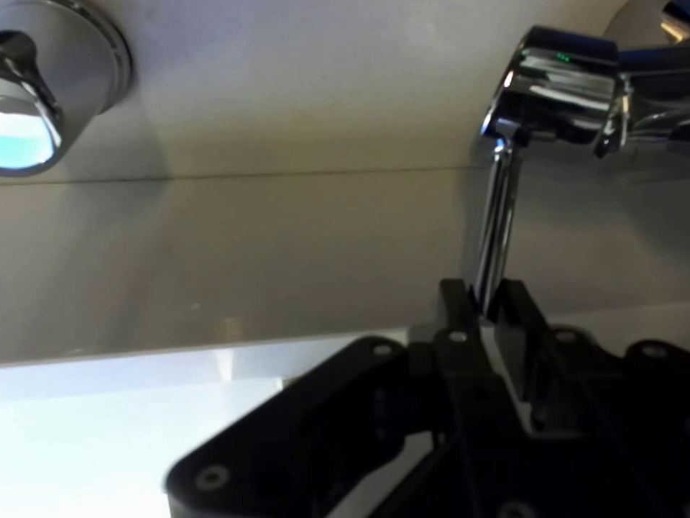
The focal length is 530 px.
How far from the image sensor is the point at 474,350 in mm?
121

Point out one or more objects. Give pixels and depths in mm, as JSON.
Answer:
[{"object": "faucet handle", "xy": [498, 216], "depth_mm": 163}]

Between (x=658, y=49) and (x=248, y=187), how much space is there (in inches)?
6.59

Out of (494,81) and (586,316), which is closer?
(586,316)

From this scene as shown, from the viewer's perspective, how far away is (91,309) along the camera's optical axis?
18.9cm

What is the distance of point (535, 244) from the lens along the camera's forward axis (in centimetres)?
21.4

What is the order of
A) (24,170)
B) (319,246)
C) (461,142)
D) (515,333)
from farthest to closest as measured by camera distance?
(461,142)
(319,246)
(24,170)
(515,333)

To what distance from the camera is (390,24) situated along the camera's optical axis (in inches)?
8.26

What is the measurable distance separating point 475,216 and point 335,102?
0.078 m

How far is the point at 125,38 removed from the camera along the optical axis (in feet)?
0.675

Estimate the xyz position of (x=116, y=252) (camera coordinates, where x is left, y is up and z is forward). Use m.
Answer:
(0.087, 0.002, 0.209)

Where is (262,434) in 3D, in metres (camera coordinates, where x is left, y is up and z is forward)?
(0.014, -0.031, 0.094)

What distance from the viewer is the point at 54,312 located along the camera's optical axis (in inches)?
7.39

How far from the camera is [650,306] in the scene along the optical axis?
19.3 centimetres

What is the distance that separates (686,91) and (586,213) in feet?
0.255

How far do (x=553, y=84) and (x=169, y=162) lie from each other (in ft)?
0.534

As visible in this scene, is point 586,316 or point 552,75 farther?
point 586,316

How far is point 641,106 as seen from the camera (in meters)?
0.159
